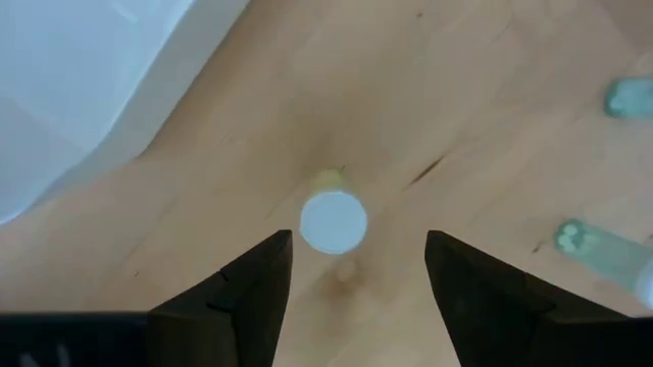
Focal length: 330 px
Does the white cap @ 334,215 measure less than 5 centimetres from side to side?
yes
